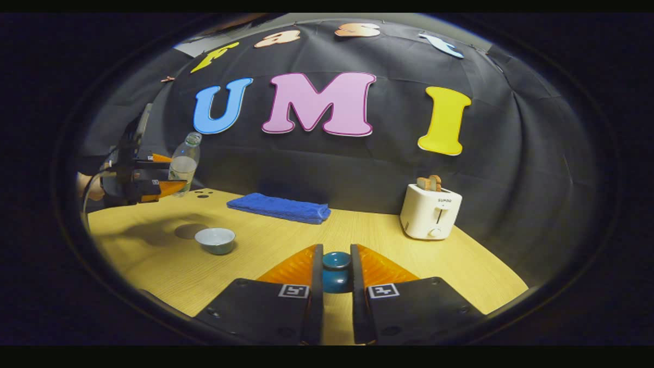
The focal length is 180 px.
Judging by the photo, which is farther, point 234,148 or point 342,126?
point 234,148

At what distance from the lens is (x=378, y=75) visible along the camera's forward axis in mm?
507

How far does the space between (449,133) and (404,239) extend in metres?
0.446

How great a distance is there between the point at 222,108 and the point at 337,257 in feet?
2.690

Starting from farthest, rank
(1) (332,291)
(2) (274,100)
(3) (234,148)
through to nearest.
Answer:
(3) (234,148) > (2) (274,100) > (1) (332,291)

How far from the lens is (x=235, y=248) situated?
31.6cm

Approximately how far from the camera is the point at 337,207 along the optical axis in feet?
2.109

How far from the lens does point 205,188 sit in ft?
2.570

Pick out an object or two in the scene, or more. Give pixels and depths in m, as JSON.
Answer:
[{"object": "coaster", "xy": [191, 231], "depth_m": 0.336}, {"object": "counter", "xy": [367, 234], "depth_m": 0.445}, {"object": "teacup lid", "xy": [336, 272], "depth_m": 0.110}, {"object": "folded blue towel", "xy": [280, 207], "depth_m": 0.580}, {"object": "white toaster", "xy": [430, 212], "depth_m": 0.355}]

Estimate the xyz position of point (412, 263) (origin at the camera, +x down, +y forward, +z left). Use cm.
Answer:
(18.5, 28.7, -17.1)

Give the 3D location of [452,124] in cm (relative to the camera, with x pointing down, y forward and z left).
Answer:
(-24.8, 47.2, -45.1)

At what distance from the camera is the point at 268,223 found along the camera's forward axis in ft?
1.586

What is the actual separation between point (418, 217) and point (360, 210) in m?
0.272

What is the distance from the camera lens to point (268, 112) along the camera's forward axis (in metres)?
0.591

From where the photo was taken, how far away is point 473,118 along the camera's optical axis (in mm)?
446

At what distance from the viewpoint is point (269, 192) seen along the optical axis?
68.7 centimetres

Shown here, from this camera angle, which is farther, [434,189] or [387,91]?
[387,91]

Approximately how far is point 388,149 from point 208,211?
675 millimetres
